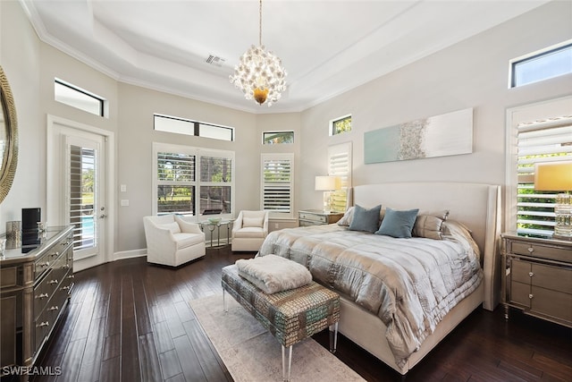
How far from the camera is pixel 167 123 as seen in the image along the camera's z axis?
5.12 metres

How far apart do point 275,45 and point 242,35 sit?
0.58m

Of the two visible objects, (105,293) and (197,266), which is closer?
(105,293)

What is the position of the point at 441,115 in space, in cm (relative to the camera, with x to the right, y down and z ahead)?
(227, -109, 339)

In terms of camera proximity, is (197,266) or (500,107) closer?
(500,107)

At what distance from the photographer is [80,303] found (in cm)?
277

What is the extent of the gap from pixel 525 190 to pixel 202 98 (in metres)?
5.85

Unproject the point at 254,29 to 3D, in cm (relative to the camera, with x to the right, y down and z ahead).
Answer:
(-49, -247, 358)

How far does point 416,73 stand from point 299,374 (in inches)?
168

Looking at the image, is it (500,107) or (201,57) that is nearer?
(500,107)

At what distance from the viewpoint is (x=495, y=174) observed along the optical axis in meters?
2.91

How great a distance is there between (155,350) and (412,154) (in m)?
4.07

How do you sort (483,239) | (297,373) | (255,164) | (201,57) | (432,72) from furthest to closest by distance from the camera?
(255,164) > (201,57) > (432,72) > (483,239) > (297,373)

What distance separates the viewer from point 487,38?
299 cm

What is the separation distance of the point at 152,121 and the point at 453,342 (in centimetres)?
583

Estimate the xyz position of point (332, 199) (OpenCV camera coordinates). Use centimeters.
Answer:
(104, 20, 519)

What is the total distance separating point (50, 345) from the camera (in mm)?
2029

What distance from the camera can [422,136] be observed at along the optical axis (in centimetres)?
360

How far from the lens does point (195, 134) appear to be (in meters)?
5.45

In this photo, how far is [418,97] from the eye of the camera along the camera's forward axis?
368 cm

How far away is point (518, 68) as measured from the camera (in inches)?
111

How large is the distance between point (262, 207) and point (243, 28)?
3.94 meters

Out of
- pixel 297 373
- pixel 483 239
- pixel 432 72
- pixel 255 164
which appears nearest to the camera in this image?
pixel 297 373
